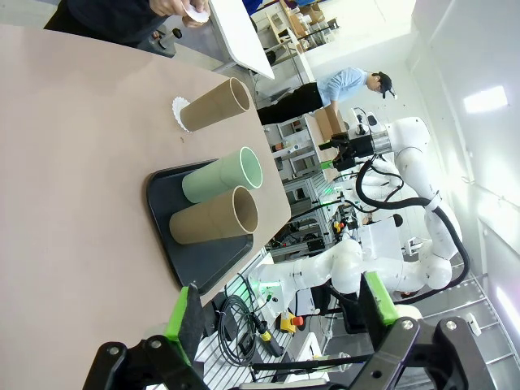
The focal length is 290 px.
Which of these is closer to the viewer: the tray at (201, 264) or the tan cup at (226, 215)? The tan cup.
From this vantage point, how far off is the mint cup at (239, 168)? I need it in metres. 0.553m.
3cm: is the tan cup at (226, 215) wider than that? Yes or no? Yes.
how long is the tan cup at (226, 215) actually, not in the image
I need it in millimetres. 169mm.
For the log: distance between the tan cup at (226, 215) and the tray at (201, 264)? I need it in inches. 7.2in.
